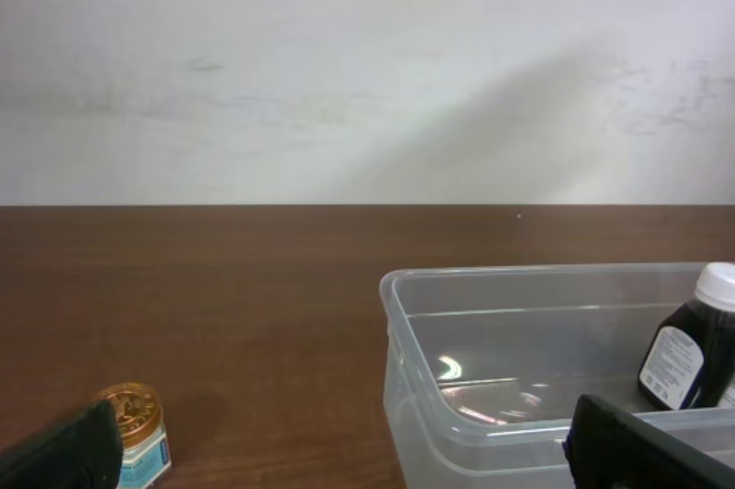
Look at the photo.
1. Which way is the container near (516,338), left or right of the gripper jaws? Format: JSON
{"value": "right"}
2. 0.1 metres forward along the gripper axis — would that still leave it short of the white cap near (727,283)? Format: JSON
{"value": true}
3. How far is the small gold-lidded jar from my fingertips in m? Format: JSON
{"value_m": 0.197}
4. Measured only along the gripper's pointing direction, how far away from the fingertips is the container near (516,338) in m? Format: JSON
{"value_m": 0.203}
